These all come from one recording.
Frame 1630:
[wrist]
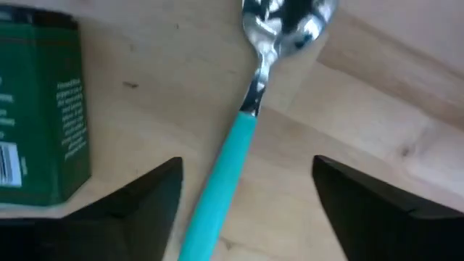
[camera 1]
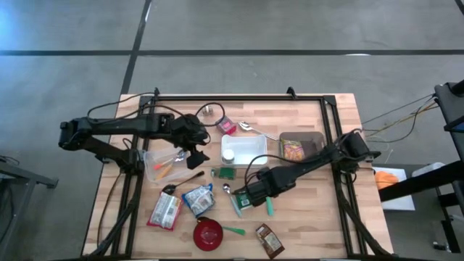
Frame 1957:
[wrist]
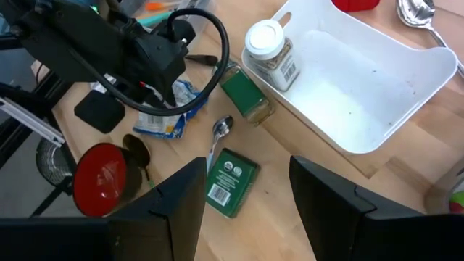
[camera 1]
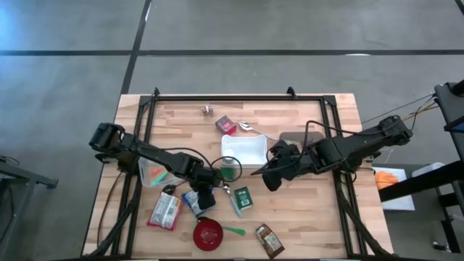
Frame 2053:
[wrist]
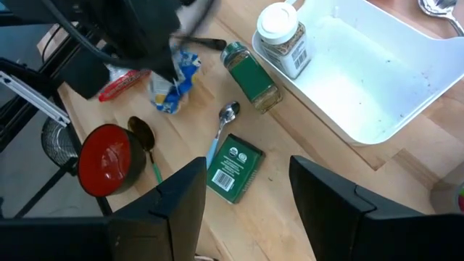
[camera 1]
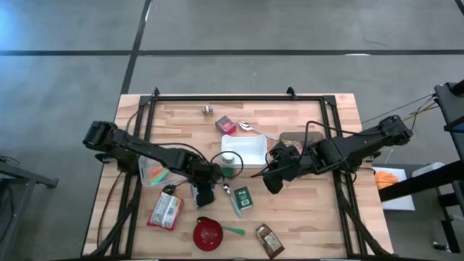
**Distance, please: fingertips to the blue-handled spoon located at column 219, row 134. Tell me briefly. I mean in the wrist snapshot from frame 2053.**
Looks like 255 mm.

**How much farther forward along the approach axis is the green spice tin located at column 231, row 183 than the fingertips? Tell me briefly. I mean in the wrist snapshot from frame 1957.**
181 mm along the approach axis.

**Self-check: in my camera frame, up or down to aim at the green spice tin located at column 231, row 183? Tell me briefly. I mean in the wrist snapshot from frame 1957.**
Down in the wrist-cam view.

